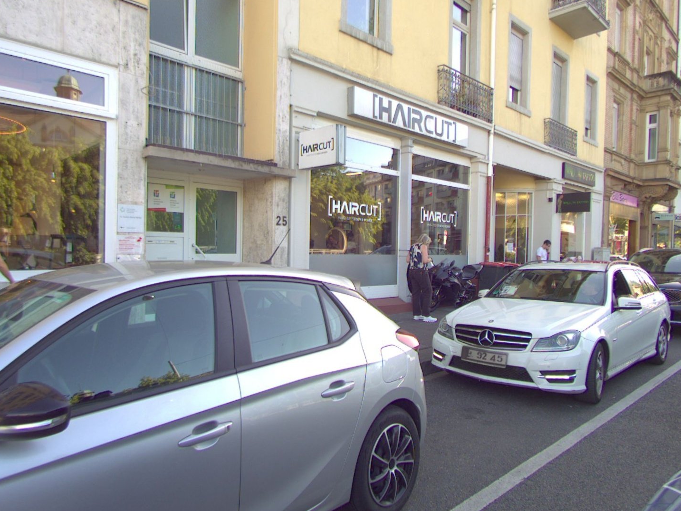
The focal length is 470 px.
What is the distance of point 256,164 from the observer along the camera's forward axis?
7.10 metres

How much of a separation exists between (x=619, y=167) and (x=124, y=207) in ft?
63.6

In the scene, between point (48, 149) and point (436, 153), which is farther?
point (436, 153)

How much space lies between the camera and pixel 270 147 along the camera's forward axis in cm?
766

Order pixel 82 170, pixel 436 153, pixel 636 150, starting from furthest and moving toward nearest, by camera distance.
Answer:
pixel 636 150
pixel 436 153
pixel 82 170

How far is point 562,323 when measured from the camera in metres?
5.06

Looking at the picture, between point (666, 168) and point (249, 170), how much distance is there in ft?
70.2

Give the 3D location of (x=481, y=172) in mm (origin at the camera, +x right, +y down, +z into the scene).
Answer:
(3555, -2045, 12390)

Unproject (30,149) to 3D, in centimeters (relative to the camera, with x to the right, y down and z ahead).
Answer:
(-662, -218, 952)

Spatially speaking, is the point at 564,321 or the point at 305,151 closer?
the point at 564,321

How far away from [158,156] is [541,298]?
17.1ft

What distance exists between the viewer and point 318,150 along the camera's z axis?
7591 millimetres

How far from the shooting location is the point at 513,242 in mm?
15982

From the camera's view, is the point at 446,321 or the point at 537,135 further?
the point at 537,135

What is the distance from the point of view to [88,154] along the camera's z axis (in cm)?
682

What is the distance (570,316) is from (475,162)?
308 inches

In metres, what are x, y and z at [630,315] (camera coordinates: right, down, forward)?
(3.39, 0.68, 5.88)

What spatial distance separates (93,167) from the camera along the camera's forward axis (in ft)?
21.7

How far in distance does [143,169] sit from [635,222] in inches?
900

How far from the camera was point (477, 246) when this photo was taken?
1244cm

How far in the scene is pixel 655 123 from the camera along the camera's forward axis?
2237 centimetres

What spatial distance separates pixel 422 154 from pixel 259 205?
14.5 ft

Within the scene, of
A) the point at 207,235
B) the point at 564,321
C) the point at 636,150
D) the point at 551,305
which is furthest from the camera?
the point at 636,150
